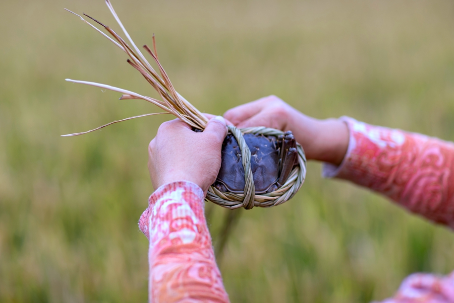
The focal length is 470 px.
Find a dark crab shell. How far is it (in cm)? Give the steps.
Location: (258, 163)
Endpoints: (217, 176), (278, 152)
Span in the image = sqrt((278 - 217)^2 + (176 - 152)^2) = 66 px
Physical span ≈ 8.5 cm
Depth = focal length * physical span / span in the image = 470 * 8.5 / 66 = 60.5 cm
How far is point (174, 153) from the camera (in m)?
0.56
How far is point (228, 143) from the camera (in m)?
0.62
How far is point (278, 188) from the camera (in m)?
0.62
